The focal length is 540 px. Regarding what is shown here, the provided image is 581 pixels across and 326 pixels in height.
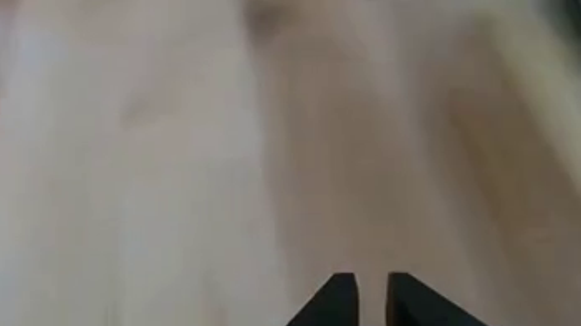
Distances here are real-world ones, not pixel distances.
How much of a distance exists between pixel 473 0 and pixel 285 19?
6.6cm

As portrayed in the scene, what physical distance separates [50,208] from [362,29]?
0.377ft

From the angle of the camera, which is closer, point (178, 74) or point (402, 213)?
point (402, 213)

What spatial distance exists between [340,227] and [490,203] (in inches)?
1.54

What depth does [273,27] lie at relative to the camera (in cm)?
19.6

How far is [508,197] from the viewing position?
13.7cm

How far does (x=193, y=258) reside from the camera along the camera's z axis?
0.14 meters

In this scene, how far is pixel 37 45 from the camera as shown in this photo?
8.37 inches

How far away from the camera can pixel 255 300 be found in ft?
0.43

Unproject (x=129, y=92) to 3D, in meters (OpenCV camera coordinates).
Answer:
(-0.054, -0.023, 0.187)

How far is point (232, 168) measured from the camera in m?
0.16

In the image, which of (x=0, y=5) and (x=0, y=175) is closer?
(x=0, y=175)

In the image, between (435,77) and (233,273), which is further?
(435,77)

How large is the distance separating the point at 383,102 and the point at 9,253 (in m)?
0.12

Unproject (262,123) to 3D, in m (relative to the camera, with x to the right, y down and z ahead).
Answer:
(-0.008, -0.012, 0.168)

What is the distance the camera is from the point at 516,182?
0.14m

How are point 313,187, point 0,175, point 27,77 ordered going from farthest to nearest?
point 27,77 → point 0,175 → point 313,187

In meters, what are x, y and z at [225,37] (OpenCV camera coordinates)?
(-0.023, -0.044, 0.197)

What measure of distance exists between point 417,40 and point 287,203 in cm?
7.4

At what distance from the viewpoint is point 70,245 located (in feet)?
0.49

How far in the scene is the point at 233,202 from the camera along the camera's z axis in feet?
0.49

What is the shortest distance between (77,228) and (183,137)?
0.04m

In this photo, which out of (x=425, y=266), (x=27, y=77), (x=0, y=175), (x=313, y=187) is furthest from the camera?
(x=27, y=77)
